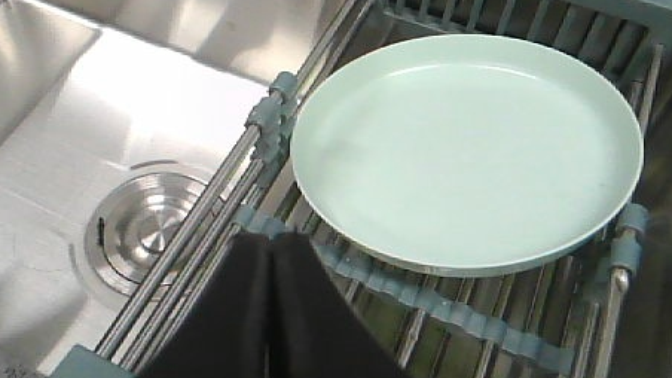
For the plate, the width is 7.0 inches.
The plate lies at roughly 16.5 inches from the camera.
